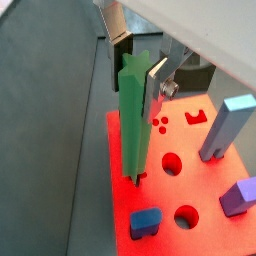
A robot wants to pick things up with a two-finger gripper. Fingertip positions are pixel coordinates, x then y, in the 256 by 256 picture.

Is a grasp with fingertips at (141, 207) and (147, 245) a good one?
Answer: Yes

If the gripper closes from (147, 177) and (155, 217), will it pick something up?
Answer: No

